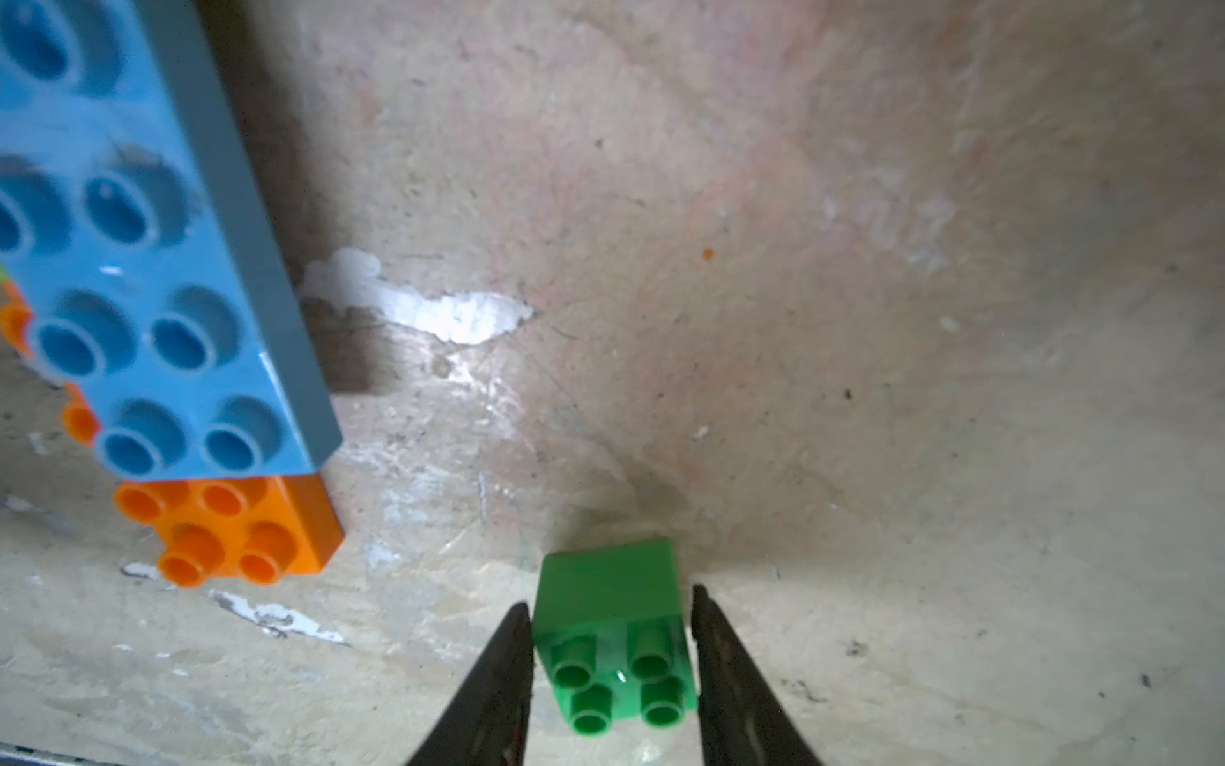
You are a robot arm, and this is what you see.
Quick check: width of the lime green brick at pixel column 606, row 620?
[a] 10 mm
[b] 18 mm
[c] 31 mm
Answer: [c] 31 mm
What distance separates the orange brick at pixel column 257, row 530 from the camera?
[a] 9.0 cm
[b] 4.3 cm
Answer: [a] 9.0 cm
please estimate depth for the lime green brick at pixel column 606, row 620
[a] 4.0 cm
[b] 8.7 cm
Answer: [b] 8.7 cm
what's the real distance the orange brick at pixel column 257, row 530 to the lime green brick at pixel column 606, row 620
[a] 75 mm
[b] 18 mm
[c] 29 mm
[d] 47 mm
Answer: [a] 75 mm
